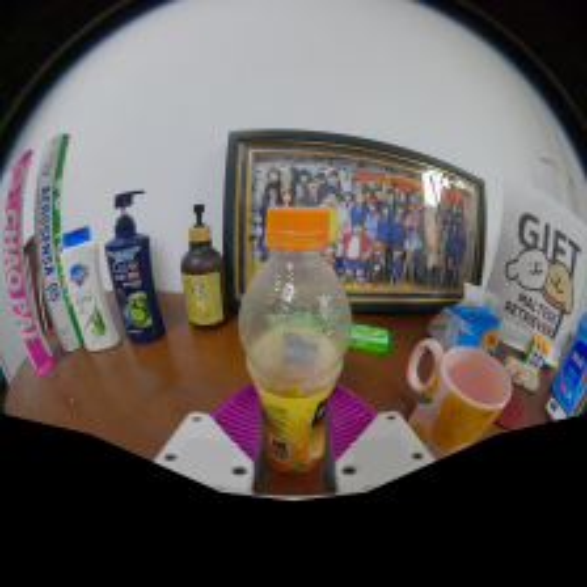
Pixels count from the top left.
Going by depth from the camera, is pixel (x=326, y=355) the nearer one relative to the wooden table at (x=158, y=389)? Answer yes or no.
Yes.
